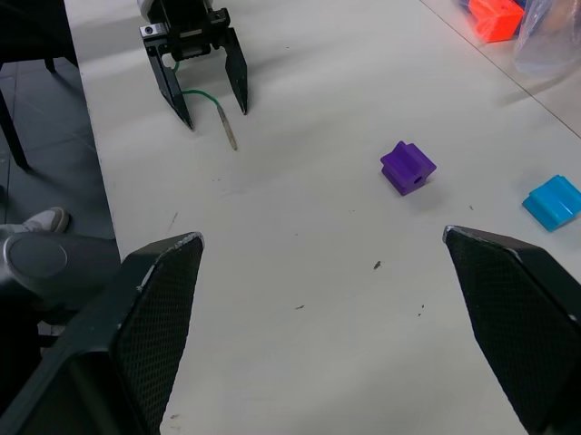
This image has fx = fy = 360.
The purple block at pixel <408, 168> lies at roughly 27.1 centimetres from the camera.
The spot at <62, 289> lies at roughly 37.7 centimetres from the camera.
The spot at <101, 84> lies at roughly 35.2 centimetres from the camera.
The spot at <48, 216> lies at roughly 113.1 centimetres from the camera.
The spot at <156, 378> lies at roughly 6.8 centimetres from the camera.
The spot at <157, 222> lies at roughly 26.9 centimetres from the camera.
